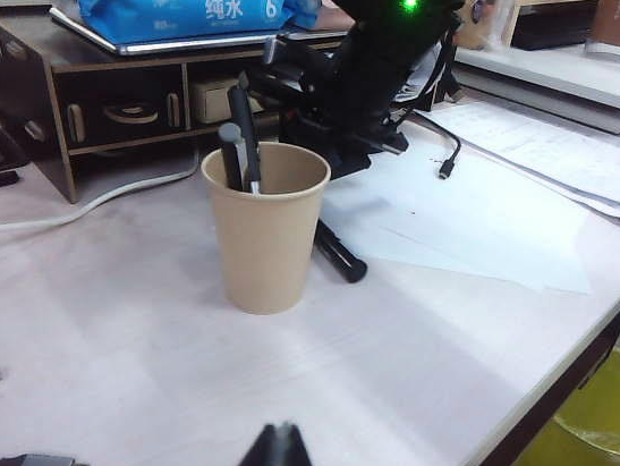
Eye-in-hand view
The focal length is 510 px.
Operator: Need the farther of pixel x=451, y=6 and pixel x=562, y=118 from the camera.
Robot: pixel x=562, y=118
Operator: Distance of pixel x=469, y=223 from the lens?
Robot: 451 mm
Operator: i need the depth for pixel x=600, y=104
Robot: 685 mm
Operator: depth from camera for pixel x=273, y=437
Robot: 257 mm
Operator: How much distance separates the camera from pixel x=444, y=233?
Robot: 435 mm
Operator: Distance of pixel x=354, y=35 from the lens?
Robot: 359 mm
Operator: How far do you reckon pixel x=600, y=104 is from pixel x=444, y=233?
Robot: 413 mm
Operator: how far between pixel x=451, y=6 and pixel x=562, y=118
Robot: 471 mm
